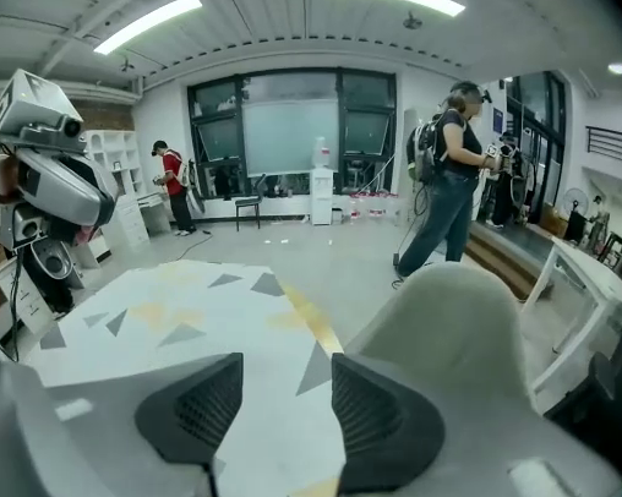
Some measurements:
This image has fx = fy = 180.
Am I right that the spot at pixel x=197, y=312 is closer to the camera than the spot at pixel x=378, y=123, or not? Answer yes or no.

yes

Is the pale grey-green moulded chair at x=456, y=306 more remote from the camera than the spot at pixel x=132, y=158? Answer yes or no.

no

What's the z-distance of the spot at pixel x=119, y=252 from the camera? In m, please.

2.01 meters.

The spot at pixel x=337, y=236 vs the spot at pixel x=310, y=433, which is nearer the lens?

Pretty sure it's the spot at pixel x=310, y=433.

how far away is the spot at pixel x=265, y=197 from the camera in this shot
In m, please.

That's 3.07 meters.

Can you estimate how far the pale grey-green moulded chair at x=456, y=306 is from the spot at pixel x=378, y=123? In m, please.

Roughly 3.59 meters in a straight line.

